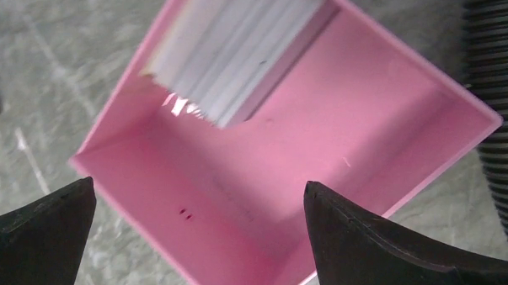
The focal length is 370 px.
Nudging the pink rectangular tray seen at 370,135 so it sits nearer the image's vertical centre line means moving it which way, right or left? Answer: left
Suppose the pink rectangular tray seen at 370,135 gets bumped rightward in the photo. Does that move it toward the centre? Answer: no
